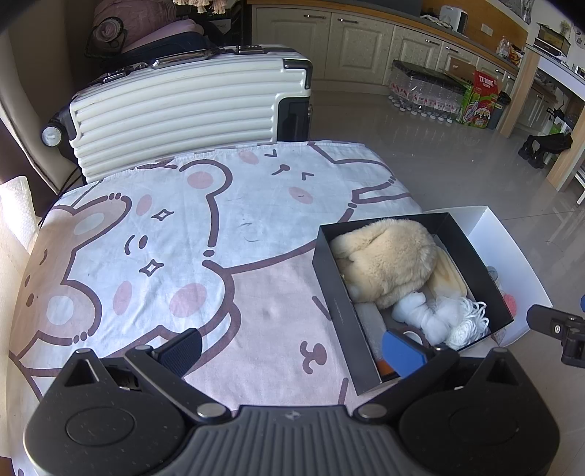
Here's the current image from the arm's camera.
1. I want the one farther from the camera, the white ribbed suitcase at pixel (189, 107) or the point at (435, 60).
The point at (435, 60)
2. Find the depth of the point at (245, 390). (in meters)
About 0.256 m
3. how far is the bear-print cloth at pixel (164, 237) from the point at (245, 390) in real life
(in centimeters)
About 24.1 cm
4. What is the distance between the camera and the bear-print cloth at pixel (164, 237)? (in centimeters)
About 36.3 cm
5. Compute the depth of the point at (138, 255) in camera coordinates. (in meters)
About 0.343 m
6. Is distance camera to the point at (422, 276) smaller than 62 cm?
Yes
